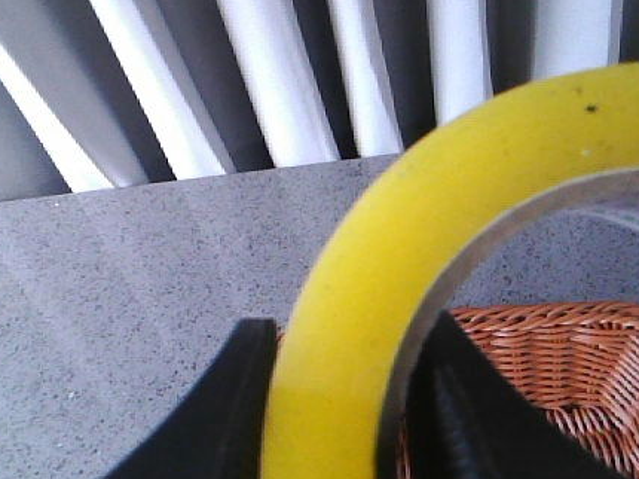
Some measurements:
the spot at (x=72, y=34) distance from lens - 56 centimetres
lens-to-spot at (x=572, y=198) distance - 9 centimetres
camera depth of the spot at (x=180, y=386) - 52 centimetres
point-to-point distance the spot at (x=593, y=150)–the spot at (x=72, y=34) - 54 centimetres
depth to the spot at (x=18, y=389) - 54 centimetres
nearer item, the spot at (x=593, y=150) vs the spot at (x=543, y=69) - The spot at (x=593, y=150)
